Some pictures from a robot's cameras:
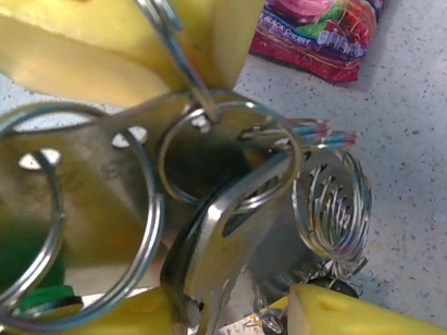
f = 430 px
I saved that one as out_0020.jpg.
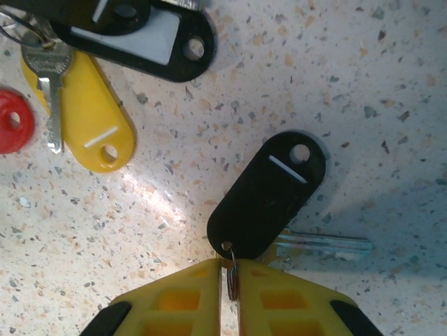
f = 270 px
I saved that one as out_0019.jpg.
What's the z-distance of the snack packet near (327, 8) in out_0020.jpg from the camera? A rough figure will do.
32 cm
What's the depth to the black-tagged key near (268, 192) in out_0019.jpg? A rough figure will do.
9 cm
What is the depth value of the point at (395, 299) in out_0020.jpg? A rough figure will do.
23 cm
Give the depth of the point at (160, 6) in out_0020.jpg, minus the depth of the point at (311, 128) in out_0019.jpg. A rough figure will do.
-4 cm
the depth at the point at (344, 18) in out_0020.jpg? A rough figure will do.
31 cm
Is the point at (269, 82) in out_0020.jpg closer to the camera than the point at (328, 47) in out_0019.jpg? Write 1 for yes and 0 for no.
0
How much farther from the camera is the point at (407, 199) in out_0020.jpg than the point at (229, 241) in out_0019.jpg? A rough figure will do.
17 cm
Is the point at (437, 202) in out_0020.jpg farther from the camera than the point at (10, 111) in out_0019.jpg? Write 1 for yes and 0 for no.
1
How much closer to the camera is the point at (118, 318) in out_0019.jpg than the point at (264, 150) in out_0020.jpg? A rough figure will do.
2 cm
